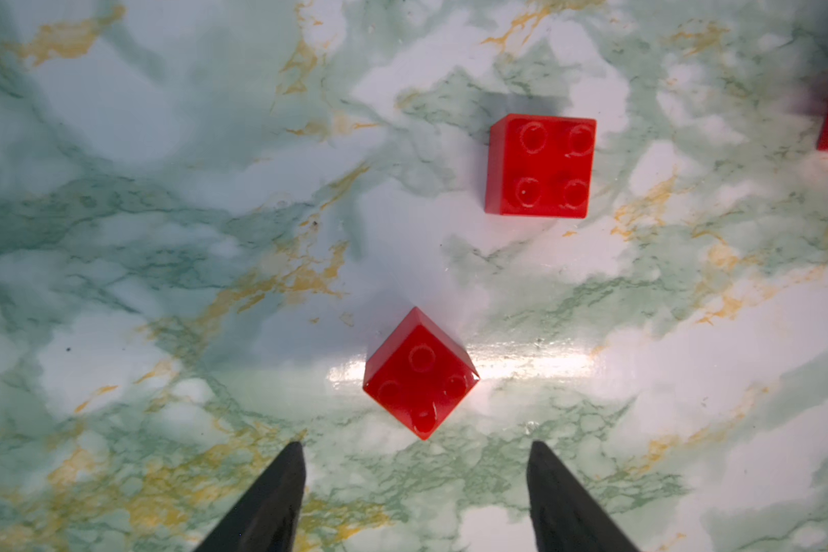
move needed by the fingertips to reach the brick at (421, 374), gripper frame
[cm] No need to be exact.
The fingertips need to go 0 centimetres to the right, 0 centimetres up and 3 centimetres forward.

